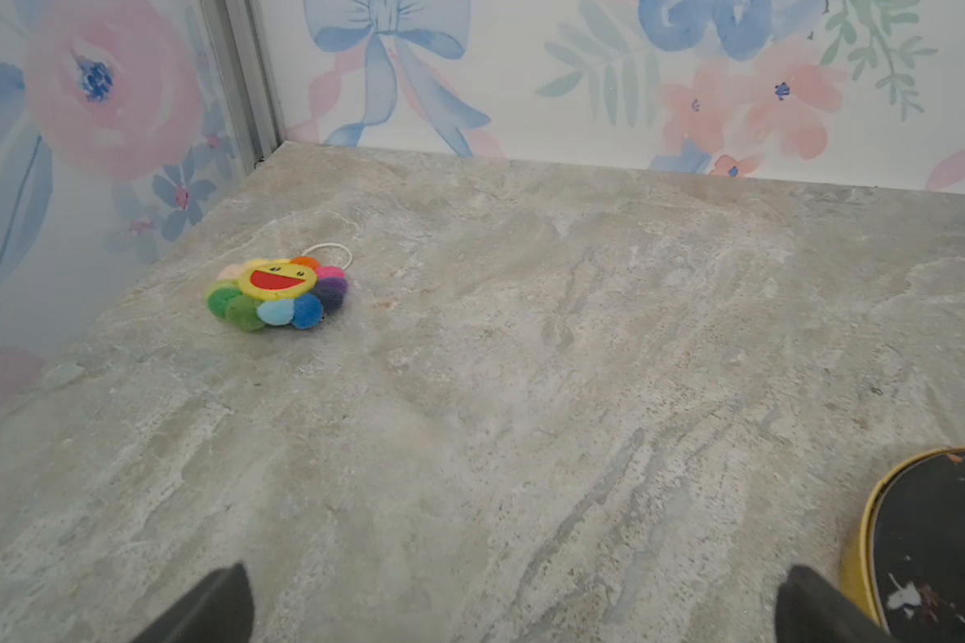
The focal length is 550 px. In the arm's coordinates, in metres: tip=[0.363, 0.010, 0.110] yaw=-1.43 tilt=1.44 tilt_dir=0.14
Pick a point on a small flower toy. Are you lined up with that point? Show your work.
Small flower toy: at (266, 292)
Going straight down, the gripper lands: below the picture
Gap right in the picture ≈ -0.126 m
Gap up in the picture ≈ 0.188 m
Picture right, in the arm's axes = (cos(yaw), sin(yaw)) = (cos(-1.43), sin(-1.43)) = (0.140, -0.990)
Picture up, in the arm's axes = (-sin(yaw), cos(yaw)) = (0.990, 0.140)
Move = gap right · picture right + gap up · picture up = -0.126 · (0.140, -0.990) + 0.188 · (0.990, 0.140) = (0.168, 0.151) m
Goal = tip + move = (0.363, 0.010) + (0.168, 0.151) = (0.531, 0.161) m
Distance to move = √(0.168² + 0.151²) = 0.226 m
Lined up (within 0.02 m)? 0.226 ≥ 0.02, so no
